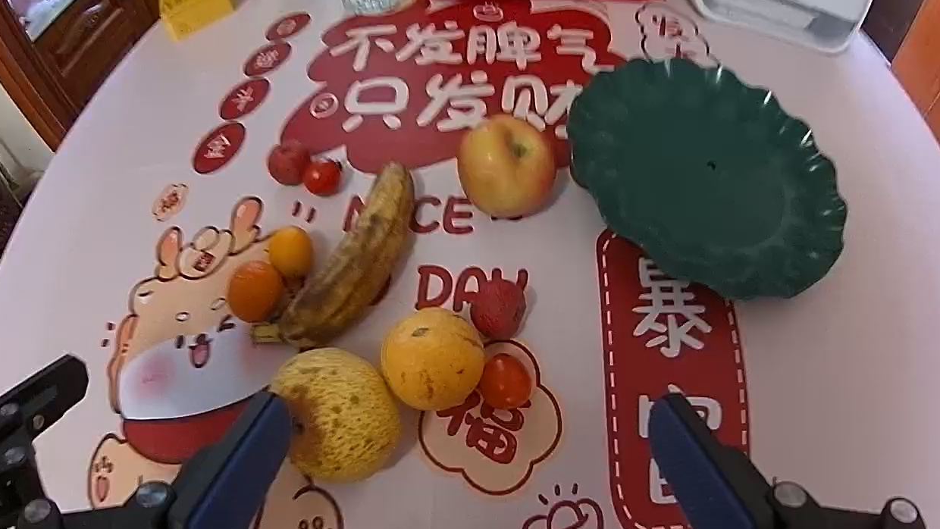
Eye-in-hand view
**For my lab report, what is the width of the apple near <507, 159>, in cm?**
About 6.3 centimetres across.

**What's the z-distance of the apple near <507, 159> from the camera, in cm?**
27.5 centimetres, roughly.

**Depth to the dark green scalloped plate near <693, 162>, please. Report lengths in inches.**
I'd estimate 12.9 inches.

